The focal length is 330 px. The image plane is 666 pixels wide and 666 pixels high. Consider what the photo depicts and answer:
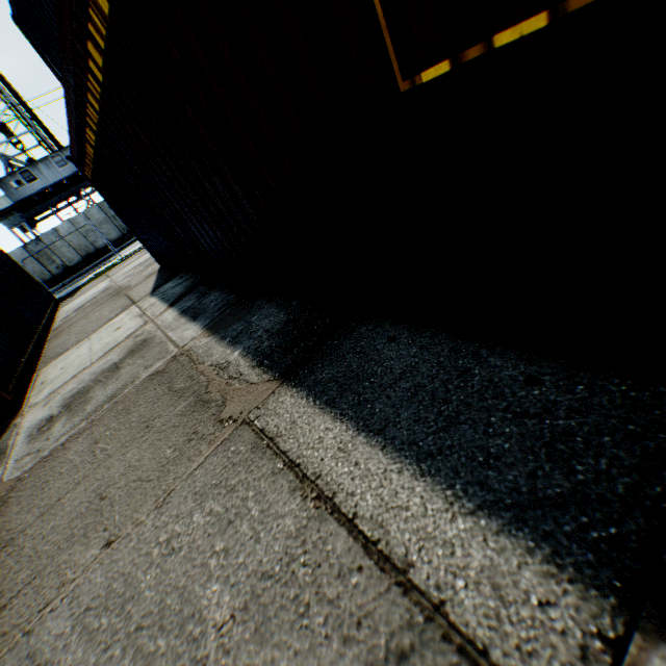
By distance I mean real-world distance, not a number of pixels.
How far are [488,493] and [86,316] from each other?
10.1 meters

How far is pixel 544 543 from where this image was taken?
1073 mm

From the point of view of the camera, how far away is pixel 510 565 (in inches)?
42.1

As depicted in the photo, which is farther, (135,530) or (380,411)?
(135,530)

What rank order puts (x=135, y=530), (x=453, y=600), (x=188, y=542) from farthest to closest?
(x=135, y=530) → (x=188, y=542) → (x=453, y=600)

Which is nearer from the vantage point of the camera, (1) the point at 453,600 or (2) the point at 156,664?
(1) the point at 453,600

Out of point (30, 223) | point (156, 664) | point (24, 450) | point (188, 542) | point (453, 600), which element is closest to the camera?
point (453, 600)

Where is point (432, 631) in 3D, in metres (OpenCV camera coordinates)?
(0.31, 0.93, 1.04)

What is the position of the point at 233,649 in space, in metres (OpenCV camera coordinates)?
(-0.37, 1.19, 1.25)

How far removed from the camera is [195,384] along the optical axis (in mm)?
3006

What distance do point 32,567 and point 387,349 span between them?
8.70 ft

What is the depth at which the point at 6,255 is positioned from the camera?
12953 mm

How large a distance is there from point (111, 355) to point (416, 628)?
17.2 ft

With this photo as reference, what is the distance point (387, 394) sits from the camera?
1.86 metres

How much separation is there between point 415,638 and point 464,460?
2.04ft

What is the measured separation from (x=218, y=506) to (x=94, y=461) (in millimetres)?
1683

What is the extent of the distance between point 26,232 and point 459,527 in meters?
48.5

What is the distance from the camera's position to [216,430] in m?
2.33

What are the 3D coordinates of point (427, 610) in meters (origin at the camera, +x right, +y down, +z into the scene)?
(0.31, 0.90, 1.08)

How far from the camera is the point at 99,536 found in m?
2.05

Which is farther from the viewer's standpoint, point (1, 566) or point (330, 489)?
point (1, 566)

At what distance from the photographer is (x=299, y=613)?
4.07ft

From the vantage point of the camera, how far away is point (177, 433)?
253 centimetres
